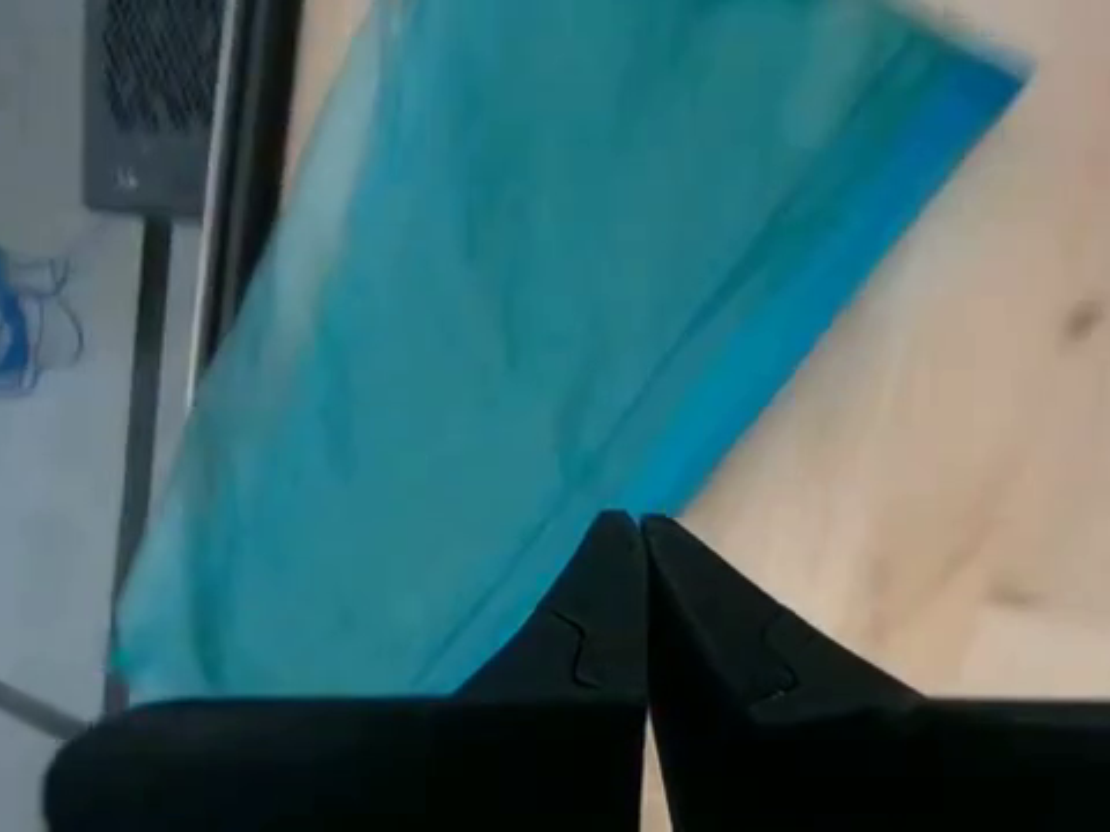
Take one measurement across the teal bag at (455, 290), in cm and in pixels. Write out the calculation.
Physical span ≈ 19.7 cm
Endpoints: (303, 168), (700, 487)
Apparent span = √((700 − 303)² + (487 − 168)²) = 509 px
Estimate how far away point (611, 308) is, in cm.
26.2
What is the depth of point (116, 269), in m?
1.420
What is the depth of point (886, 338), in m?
0.260
